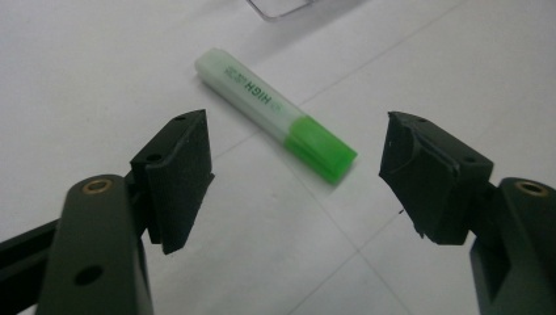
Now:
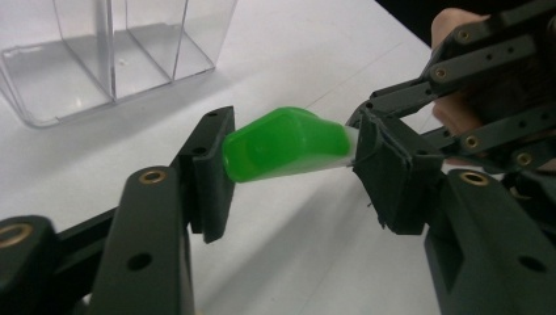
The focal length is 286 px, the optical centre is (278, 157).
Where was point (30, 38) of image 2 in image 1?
out of view
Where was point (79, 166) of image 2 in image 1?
[298, 43]
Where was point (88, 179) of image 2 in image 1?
[305, 51]
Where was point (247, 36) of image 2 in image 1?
out of view
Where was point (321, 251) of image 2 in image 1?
[485, 112]
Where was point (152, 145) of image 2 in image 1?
[341, 31]
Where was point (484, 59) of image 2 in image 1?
out of view
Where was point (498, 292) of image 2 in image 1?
on the gripper
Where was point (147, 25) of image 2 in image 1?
out of view
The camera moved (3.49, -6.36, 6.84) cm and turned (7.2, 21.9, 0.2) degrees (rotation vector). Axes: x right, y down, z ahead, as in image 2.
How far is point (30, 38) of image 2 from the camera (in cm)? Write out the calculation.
In image 1: out of view, so can't triangulate
Estimated depth ≈ 17.3 cm
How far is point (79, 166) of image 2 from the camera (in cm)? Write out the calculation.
In image 1: (298, 43)
Lens distortion: small
With the camera's turn undone = (298, 43) rotated by (-7.2, -21.9, -0.2) degrees = (187, 79)
Parallax in x = 187 − 79 = 108 px
Pixels from centre = 187 − 278 = -91 px
Depth = (focal length × move right − pixels from centre × move ahead) ÷ parallax = (286 × 3.49 − (-91) × 6.84) ÷ 108 = (998.14 − (-622.44)) ÷ 108 = 1620.58 ÷ 108 = 15.0 cm
